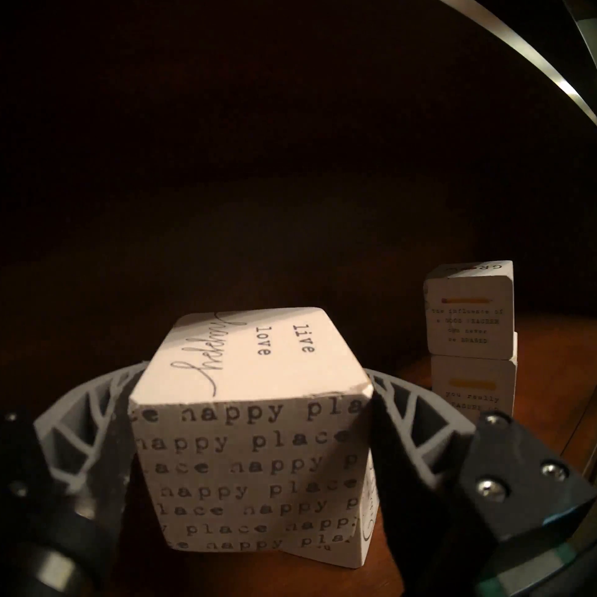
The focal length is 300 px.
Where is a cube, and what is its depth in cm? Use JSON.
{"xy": [248, 434], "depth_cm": 8.6}
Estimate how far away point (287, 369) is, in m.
0.10
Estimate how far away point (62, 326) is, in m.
0.28
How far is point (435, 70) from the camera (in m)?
0.14
